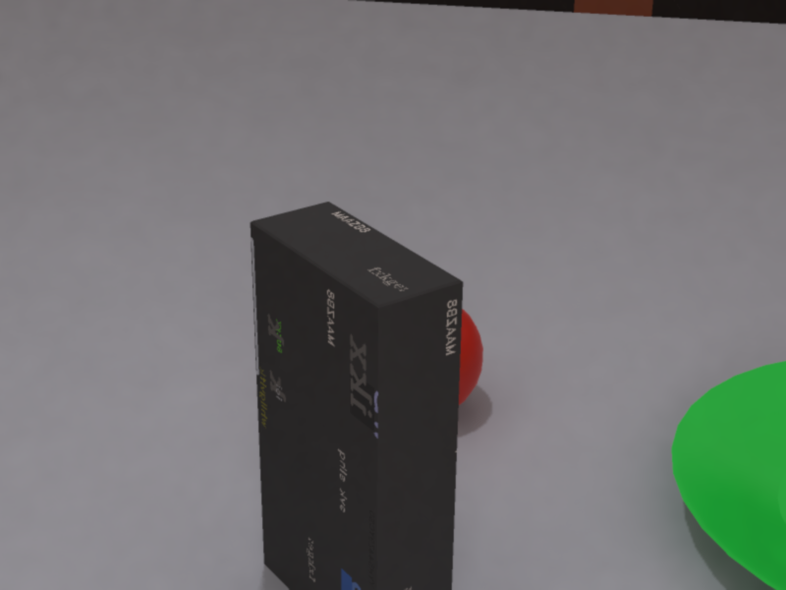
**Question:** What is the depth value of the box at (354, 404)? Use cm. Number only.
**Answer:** 51

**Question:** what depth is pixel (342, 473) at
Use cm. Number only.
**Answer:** 53

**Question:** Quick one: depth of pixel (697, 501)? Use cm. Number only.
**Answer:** 63

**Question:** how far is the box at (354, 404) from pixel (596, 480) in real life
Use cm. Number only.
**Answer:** 21

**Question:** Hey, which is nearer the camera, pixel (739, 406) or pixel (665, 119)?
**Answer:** pixel (739, 406)

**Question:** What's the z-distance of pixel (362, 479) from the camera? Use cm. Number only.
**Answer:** 52

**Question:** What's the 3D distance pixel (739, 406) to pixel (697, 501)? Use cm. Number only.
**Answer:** 10

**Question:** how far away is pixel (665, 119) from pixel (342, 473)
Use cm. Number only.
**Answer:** 72

